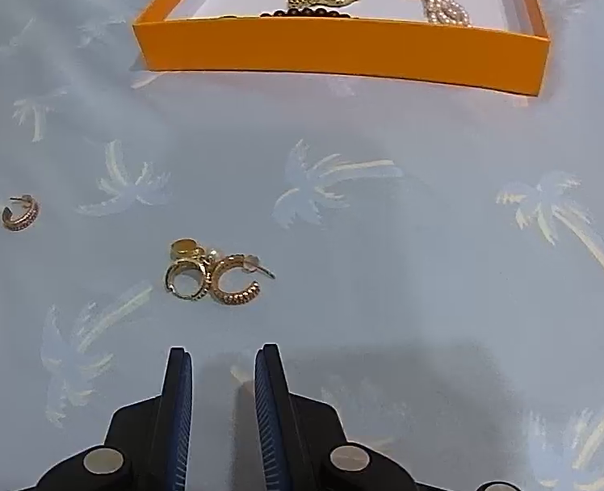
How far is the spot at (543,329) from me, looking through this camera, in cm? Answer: 14 cm
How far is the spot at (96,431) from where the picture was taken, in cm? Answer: 13 cm
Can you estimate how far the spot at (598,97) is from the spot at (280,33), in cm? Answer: 16 cm
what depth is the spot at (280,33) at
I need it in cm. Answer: 22 cm
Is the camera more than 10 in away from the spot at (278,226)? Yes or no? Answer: no
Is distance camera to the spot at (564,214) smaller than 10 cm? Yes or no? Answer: no
